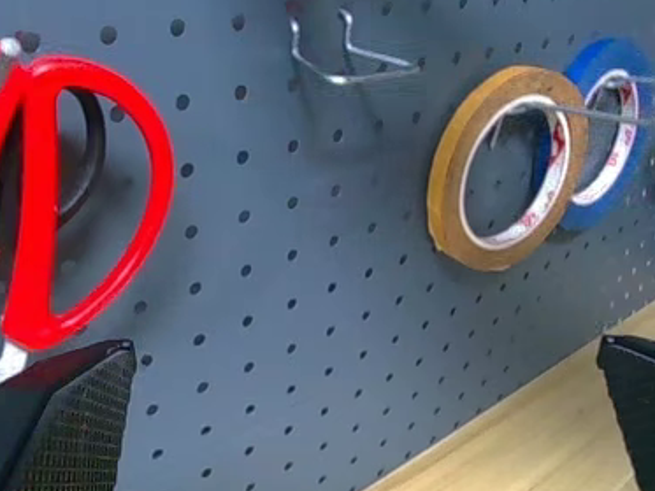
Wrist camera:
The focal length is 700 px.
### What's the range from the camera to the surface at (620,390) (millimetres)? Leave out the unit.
102

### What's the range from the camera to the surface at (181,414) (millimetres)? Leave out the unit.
280

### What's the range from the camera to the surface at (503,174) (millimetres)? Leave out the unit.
368

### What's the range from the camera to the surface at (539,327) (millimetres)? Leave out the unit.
464

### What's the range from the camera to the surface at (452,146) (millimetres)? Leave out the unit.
317

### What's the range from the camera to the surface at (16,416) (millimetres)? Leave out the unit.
73

